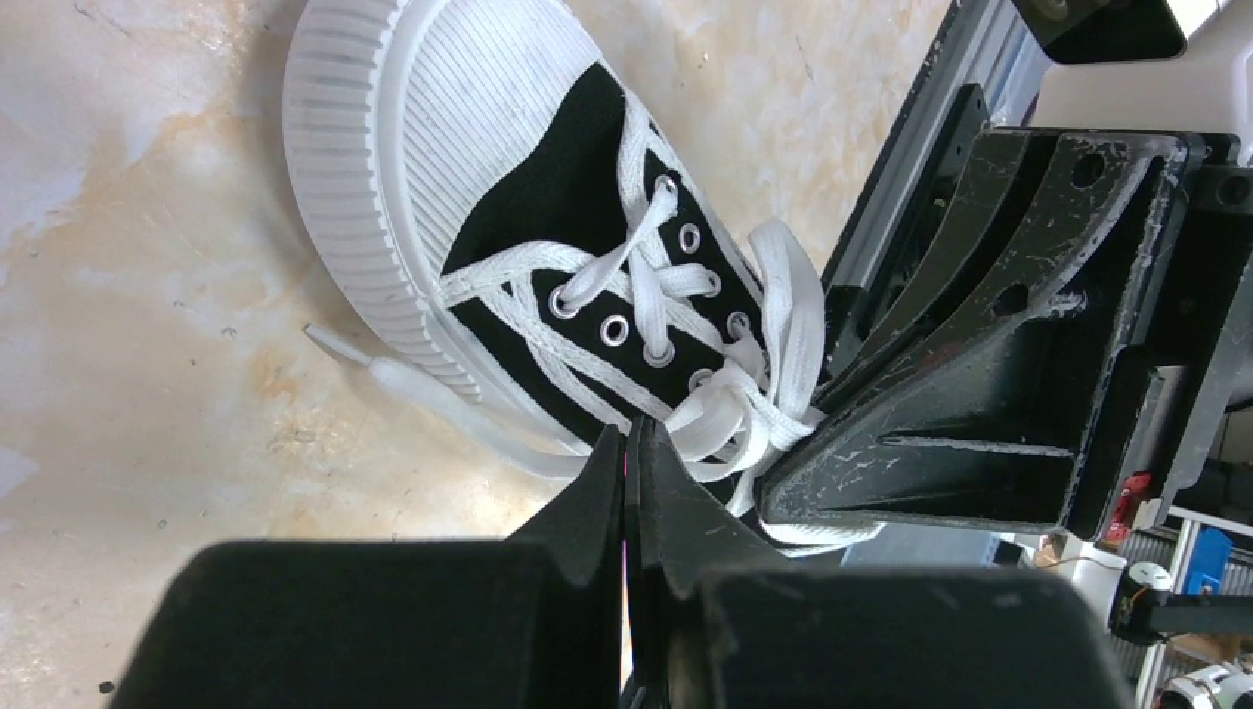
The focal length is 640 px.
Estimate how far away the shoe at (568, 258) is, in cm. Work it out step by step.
Actual size ≈ 15.0 cm
Endpoints: (287, 69), (813, 423)
Size in the image = √((813 − 287)² + (423 − 69)²) = 634 px
Distance from the camera = focal length × actual size ÷ size in the image = 640 × 15.0 ÷ 634 = 15.1 cm
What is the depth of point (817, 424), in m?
0.17
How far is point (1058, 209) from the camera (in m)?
0.15
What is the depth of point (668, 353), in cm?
17.8
